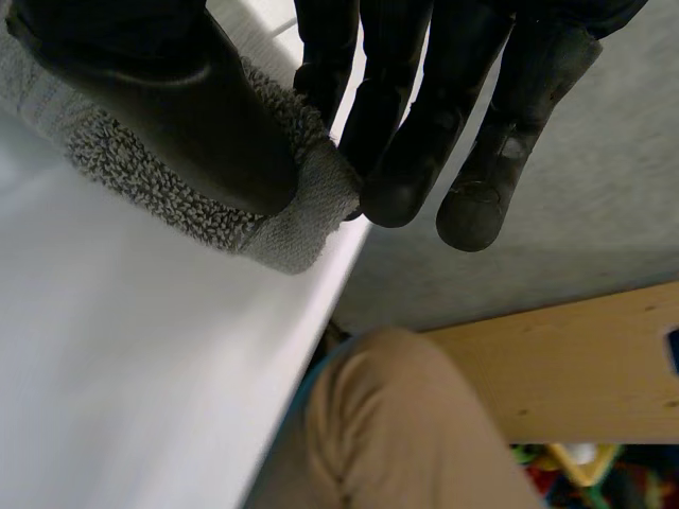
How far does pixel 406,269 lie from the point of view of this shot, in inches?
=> 37.5
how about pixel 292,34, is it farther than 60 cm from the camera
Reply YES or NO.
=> NO.
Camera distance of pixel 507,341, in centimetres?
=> 87.4
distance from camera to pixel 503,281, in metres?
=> 0.861
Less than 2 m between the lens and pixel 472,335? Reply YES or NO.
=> YES.
